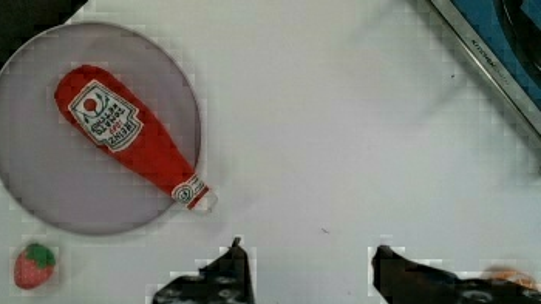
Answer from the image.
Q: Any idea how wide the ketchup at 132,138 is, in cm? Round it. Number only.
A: 6
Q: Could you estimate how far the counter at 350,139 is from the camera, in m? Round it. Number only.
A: 0.55
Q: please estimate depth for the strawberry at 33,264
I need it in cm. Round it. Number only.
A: 53
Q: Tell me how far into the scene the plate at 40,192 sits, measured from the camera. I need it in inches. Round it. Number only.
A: 21
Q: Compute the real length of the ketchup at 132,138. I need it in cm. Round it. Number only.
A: 21
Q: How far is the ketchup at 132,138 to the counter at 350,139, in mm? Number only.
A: 248
